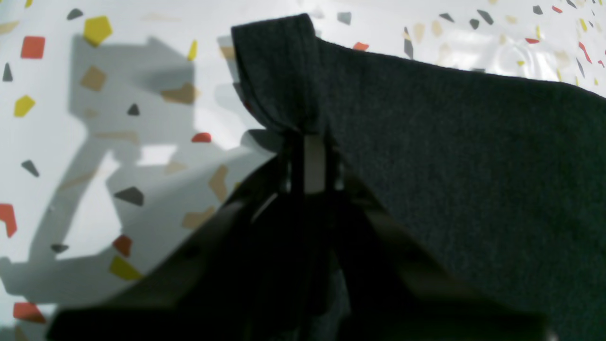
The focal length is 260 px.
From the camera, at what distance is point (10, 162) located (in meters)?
0.09
